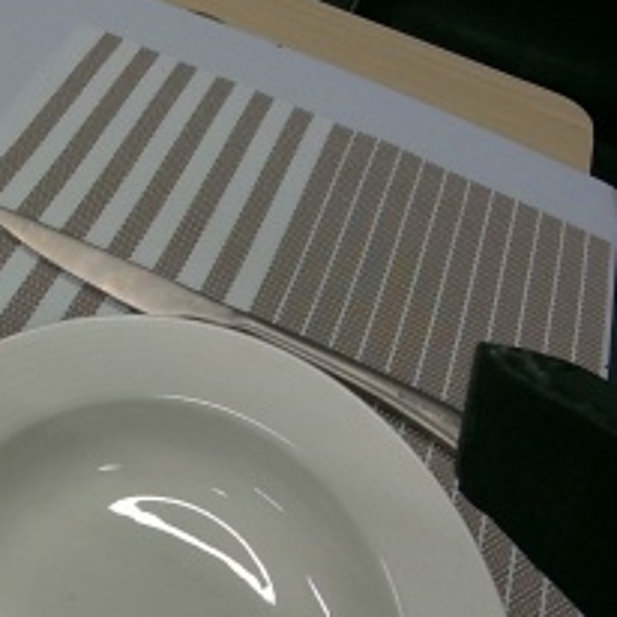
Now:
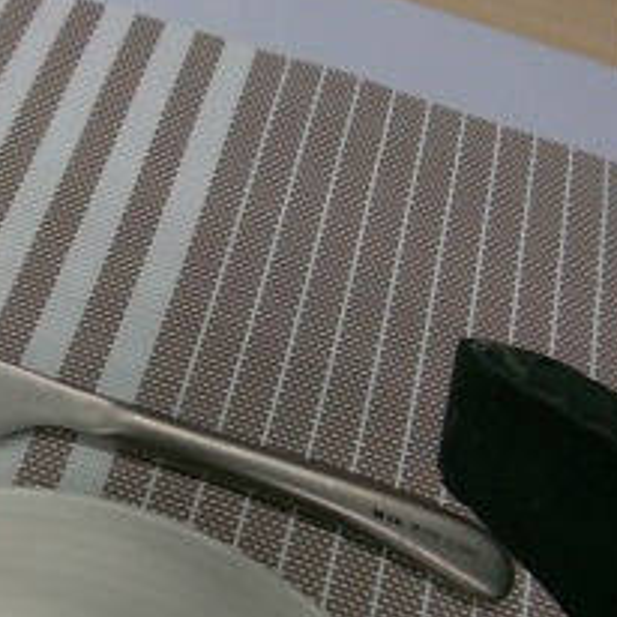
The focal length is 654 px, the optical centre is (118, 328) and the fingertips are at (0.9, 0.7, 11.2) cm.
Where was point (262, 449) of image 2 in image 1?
[328, 350]
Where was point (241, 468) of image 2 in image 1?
[314, 359]
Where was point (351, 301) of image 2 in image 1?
[388, 279]
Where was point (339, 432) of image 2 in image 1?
[378, 352]
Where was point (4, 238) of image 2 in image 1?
[165, 211]
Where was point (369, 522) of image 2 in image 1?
[395, 404]
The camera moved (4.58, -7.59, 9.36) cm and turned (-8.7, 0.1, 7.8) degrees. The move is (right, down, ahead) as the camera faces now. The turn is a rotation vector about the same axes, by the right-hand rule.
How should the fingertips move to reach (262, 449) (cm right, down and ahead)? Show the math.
Match in image 1: (328, 350)
Lens distortion: small
With the camera's turn undone = (328, 350) rotated by (8.7, -0.1, -7.8) degrees = (323, 222)
Parallax in y = 222 − 449 = -227 px
Pixels from centre = 222 − 328 = -106 px
Depth = (focal length × move down − pixels from centre × move ahead) ÷ parallax = (654 × (-7.59) − (-106) × 9.36) ÷ (-227) = (-4963.86 − (-992.16)) ÷ (-227) = -3971.7 ÷ (-227) = 17.5 cm
Right of the camera = (x − centre x) × depth ÷ focal length = (262 − 118) × 17.5 ÷ 654 = 3.9 cm
Down from the camera = (y − centre y) × depth ÷ focal length = (449 − 328) × 17.5 ÷ 654 = 3.2 cm
Offset = (right, down, depth) − fingertips = (3.9, 3.2, 17.5) − (0.9, 0.7, 11.2) = (3.0, 2.5, 6.3) cm
Would closing now pinch that exact spot? no
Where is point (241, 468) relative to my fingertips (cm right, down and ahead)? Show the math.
Match in image 1: (314, 359)
Lens distortion: small
With the camera's turn undone = (314, 359) rotated by (8.7, -0.1, -7.8) degrees = (310, 233)
Parallax in y = 233 − 468 = -235 px
Pixels from centre = 233 − 328 = -95 px
Depth = (focal length × move down − pixels from centre × move ahead) ÷ parallax = (654 × (-7.59) − (-95) × 9.36) ÷ (-235) = (-4963.86 − (-889.2)) ÷ (-235) = -4074.66 ÷ (-235) = 17.3 cm
Right of the camera = (x − centre x) × depth ÷ focal length = (241 − 118) × 17.3 ÷ 654 = 3.3 cm
Down from the camera = (y − centre y) × depth ÷ focal length = (468 − 328) × 17.3 ÷ 654 = 3.7 cm
Offset = (right, down, depth) − fingertips = (3.3, 3.7, 17.3) − (0.9, 0.7, 11.2) = (2.4, 3.0, 6.1) cm
Would closing now pinch that exact spot? no
